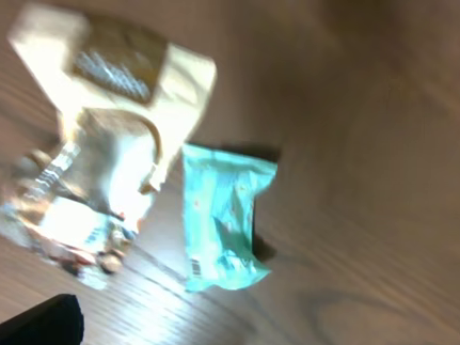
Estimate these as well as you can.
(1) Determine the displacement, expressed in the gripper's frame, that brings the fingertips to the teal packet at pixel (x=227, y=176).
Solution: The fingertips will meet the teal packet at pixel (x=227, y=176) after a gripper-frame move of 0.014 meters to the left, 0.041 meters down and 0.189 meters forward.
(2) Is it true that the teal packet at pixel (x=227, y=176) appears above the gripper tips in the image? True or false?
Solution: True.
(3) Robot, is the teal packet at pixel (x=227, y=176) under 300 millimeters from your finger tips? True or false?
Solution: true
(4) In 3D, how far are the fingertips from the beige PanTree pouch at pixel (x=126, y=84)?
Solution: The beige PanTree pouch at pixel (x=126, y=84) sits 0.235 meters from the gripper's fingertips.
